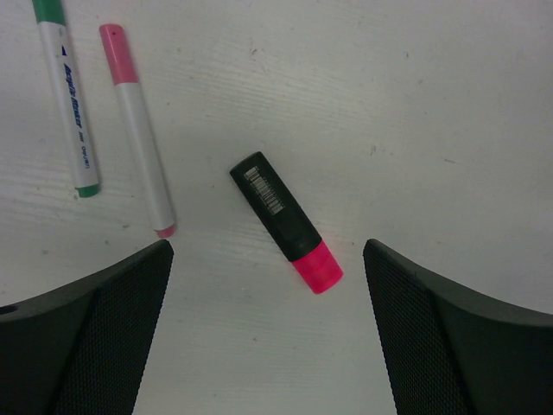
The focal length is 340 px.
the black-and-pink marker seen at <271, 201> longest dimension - 10.5 centimeters
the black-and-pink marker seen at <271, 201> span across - 2.5 centimeters
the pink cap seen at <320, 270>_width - 2.5 centimeters
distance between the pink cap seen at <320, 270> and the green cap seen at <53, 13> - 21.0 centimeters
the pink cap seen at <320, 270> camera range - 22.8 centimeters
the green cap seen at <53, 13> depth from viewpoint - 17.3 centimeters
